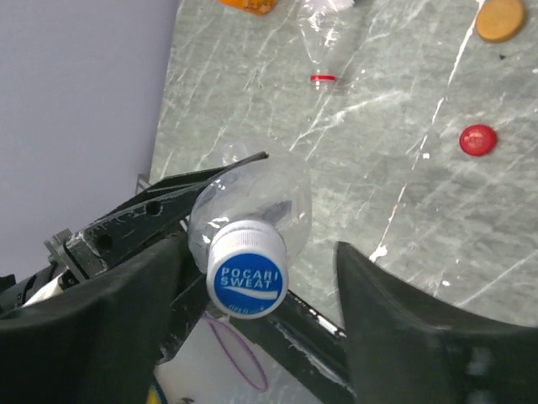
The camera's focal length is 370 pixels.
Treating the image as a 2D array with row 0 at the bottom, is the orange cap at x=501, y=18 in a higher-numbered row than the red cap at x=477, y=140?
Yes
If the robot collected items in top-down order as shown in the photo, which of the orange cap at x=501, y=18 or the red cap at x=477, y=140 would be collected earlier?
The orange cap
